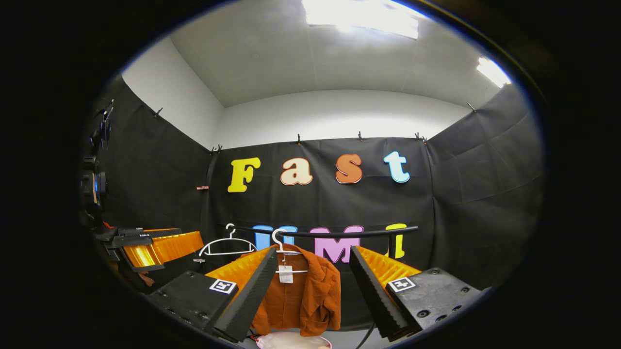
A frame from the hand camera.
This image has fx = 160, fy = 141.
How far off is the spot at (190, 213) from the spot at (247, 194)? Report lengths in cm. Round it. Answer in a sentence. My estimate is 51 centimeters.
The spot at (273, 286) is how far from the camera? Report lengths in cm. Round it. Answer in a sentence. It's roughly 44 centimeters from the lens.
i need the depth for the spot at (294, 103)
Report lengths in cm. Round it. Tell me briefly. Somewhere near 187 centimeters.
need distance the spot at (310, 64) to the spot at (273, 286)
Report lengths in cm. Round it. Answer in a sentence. That's roughly 236 centimeters.
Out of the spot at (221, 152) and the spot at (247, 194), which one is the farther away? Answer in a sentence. The spot at (221, 152) lies farther out.
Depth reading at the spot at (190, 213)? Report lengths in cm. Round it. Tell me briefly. Looks like 87 centimeters.
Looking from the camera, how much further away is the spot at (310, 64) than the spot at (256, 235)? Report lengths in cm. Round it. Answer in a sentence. It's 56 centimeters deeper.
